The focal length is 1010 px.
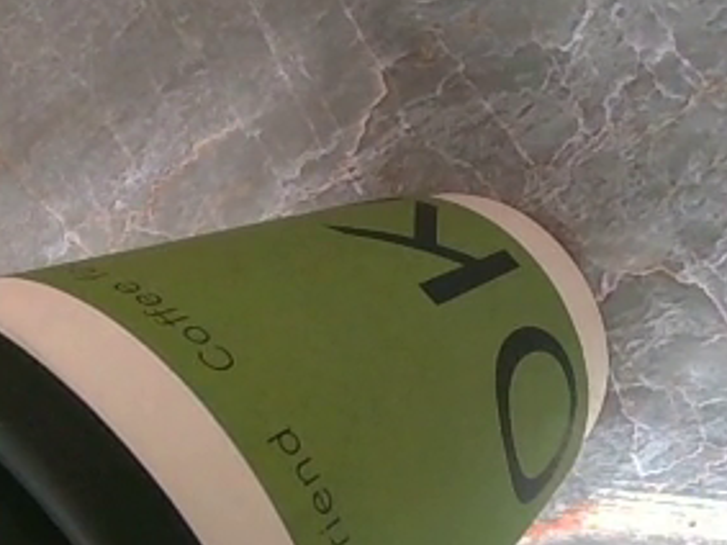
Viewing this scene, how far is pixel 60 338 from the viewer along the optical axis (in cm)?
10.7

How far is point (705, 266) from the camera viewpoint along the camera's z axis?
167 millimetres

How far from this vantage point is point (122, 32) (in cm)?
24.0

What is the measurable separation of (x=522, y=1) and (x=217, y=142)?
83 millimetres

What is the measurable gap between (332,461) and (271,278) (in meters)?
0.028

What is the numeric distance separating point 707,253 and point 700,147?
1.8cm

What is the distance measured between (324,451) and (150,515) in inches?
0.93

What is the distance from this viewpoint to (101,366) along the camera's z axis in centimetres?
10.5

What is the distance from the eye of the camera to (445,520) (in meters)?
0.127

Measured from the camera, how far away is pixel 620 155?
0.172 metres

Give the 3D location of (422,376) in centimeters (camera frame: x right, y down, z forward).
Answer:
(0.8, 1.4, 13.1)

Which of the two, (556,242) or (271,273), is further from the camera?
(556,242)

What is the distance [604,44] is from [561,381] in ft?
0.184

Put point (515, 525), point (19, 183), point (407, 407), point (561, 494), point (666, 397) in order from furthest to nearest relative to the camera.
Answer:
point (19, 183)
point (561, 494)
point (666, 397)
point (515, 525)
point (407, 407)

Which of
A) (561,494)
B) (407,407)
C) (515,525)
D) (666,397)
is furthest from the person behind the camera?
(561,494)

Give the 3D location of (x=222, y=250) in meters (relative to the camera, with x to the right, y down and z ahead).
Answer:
(-0.019, -0.003, 0.137)

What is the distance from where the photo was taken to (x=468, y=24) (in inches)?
7.20

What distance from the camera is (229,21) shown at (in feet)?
0.716

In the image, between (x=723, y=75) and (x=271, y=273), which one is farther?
(x=723, y=75)

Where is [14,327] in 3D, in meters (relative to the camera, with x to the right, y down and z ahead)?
(-0.036, 0.006, 0.106)

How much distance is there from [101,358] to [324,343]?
0.095 ft

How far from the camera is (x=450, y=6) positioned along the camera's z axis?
0.604ft

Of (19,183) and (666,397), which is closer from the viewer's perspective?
(666,397)
